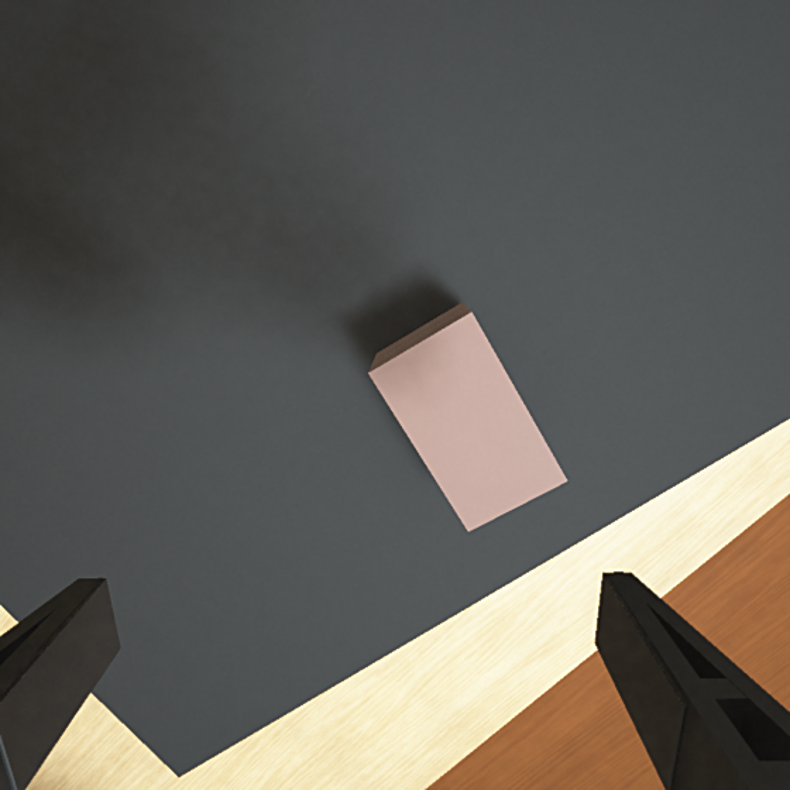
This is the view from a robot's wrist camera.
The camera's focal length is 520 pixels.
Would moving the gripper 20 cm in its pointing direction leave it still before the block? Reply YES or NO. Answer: NO
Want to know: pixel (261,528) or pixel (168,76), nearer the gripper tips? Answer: pixel (261,528)
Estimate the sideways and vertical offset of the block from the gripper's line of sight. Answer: right by 3.6 cm, up by 0.4 cm
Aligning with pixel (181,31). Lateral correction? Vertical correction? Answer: left by 8.0 cm, up by 15.3 cm
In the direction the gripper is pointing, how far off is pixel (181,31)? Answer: around 15.7 cm
